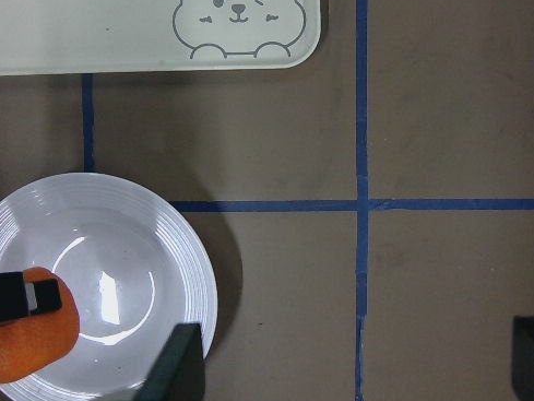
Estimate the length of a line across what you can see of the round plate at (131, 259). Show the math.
Physical span ≈ 19.9 cm
Edges: (61, 175), (122, 389)
Apparent span = sqrt((122 - 61)^2 + (389 - 175)^2) = 223 px
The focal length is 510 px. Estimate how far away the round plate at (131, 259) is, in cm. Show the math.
Distance from the camera = focal length * physical span / apparent span = 510 * 19.9 / 223 = 45.5 cm
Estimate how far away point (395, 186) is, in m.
0.454
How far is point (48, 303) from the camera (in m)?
0.335
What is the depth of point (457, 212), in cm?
45.6
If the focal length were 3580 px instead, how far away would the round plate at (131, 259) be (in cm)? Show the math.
Distance from the camera = focal length * physical span / apparent span = 3580 * 19.9 / 223 = 319.5 cm
